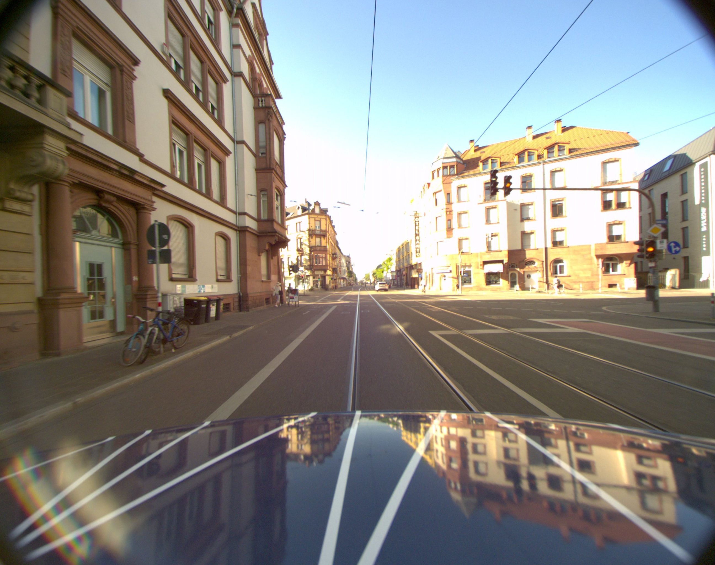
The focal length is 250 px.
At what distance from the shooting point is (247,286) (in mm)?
14229

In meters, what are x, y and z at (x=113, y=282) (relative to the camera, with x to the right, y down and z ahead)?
(-7.08, -0.09, 7.26)

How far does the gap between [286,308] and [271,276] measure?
2.66m

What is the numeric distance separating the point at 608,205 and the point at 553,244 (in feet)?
20.2

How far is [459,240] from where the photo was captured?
34.2 m

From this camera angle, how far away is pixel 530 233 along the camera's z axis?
31.1 metres

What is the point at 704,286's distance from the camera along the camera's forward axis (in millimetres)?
25884

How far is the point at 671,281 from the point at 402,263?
4566 cm

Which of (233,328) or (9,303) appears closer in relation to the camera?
(9,303)

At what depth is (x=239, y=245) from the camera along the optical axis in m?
14.2

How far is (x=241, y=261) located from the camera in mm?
14158

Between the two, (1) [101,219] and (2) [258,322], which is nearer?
(1) [101,219]

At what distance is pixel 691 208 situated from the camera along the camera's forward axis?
2712cm

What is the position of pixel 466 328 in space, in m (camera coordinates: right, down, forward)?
(3.70, 1.48, 8.68)

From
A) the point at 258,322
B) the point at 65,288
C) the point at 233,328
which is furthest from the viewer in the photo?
the point at 258,322

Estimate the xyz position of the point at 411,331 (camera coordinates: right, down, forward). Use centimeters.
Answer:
(175, 153, 827)

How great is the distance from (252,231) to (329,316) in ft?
22.5

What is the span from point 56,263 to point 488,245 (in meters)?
35.6

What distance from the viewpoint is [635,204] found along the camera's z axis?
1043 inches

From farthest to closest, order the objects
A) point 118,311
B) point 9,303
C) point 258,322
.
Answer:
1. point 258,322
2. point 118,311
3. point 9,303

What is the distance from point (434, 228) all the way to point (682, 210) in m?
26.9

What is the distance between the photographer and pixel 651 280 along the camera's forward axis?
29015mm

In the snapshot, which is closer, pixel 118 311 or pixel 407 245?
pixel 118 311
